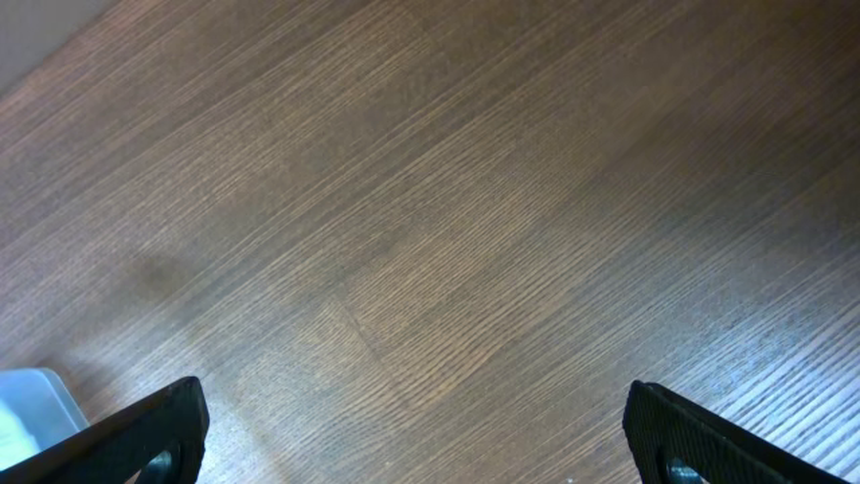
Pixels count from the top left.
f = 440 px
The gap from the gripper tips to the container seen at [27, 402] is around 13 inches.
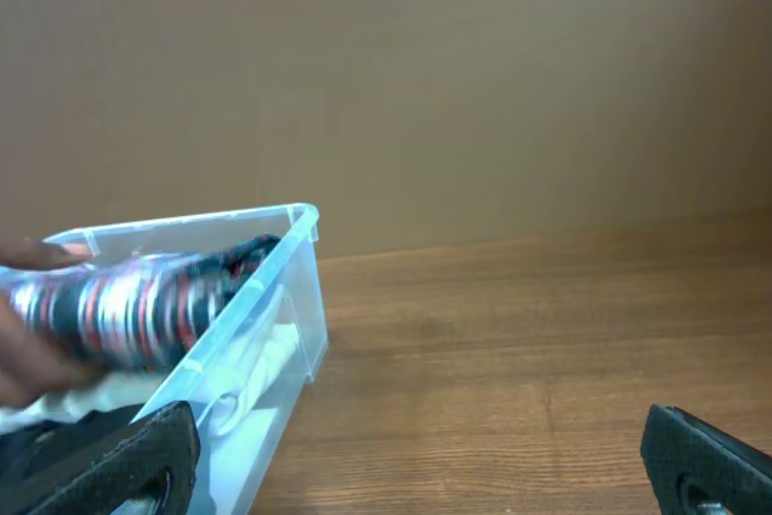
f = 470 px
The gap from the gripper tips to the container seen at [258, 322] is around 9 inches.
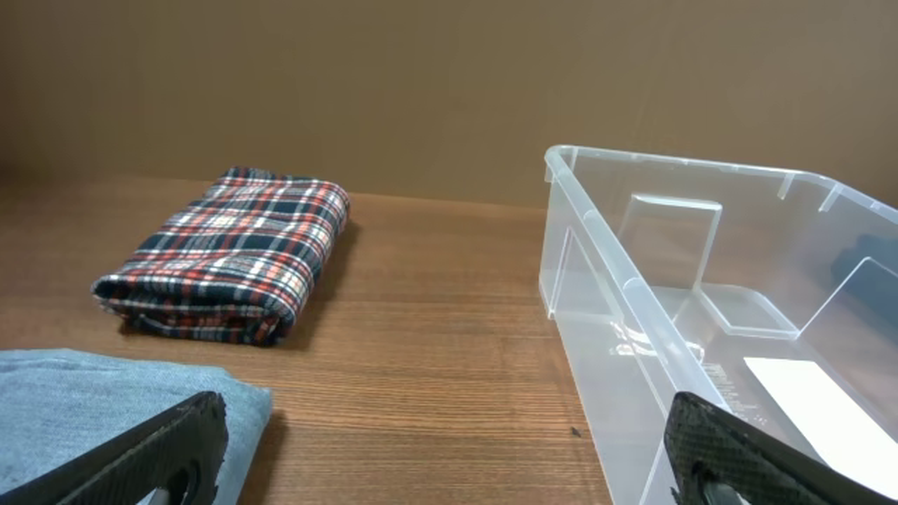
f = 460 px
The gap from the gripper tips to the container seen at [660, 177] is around 16 inches.
